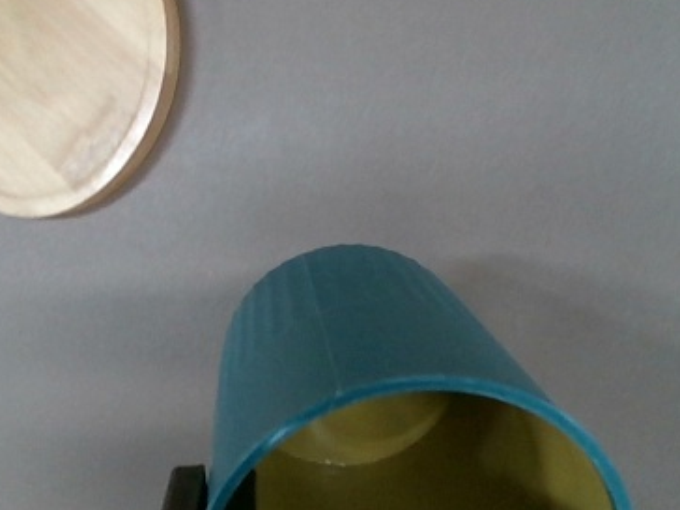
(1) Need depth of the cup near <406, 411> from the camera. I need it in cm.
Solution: 22.9 cm or so.
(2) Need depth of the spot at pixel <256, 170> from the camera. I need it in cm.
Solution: 27.7 cm or so.
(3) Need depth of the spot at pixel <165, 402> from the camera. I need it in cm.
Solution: 29.8 cm or so.
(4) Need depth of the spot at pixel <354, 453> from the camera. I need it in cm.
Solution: 22.9 cm or so.
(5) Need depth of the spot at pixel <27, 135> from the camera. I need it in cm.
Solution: 29.7 cm or so.
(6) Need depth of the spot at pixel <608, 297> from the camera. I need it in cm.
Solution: 24.2 cm or so.
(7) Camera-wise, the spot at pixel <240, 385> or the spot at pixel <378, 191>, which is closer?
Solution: The spot at pixel <240, 385>, it seems.
